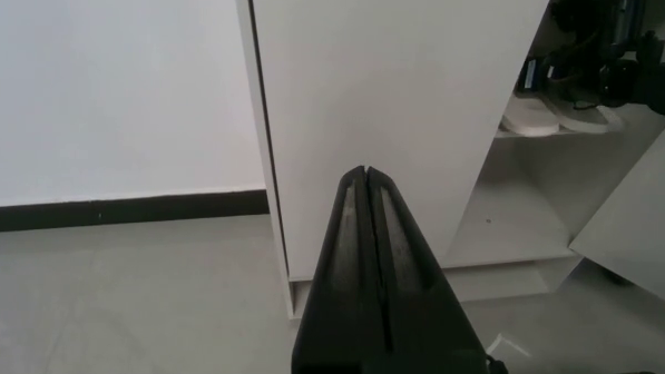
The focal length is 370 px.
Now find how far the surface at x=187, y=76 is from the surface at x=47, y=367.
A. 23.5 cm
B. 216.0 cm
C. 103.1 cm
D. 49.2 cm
D. 49.2 cm
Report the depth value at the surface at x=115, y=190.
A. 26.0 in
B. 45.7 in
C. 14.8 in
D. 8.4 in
A. 26.0 in
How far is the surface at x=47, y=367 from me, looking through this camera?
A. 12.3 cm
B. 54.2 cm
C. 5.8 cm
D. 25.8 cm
B. 54.2 cm
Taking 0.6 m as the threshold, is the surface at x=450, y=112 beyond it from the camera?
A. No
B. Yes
A. No
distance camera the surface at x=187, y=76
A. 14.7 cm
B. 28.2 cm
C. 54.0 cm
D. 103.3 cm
C. 54.0 cm
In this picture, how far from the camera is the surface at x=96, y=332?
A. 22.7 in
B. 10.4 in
A. 22.7 in
